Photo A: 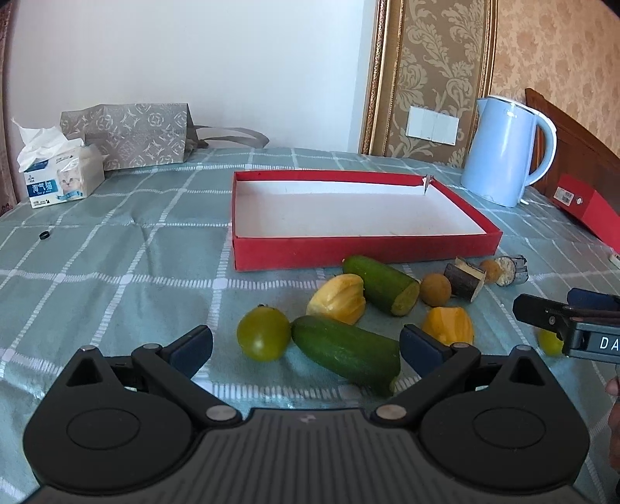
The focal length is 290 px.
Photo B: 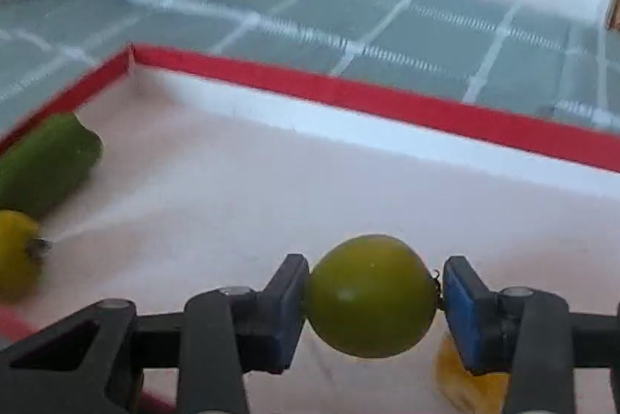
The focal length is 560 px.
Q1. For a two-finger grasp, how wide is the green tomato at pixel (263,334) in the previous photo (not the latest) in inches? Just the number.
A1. 1.3

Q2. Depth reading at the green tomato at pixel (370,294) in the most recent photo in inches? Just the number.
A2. 4.7

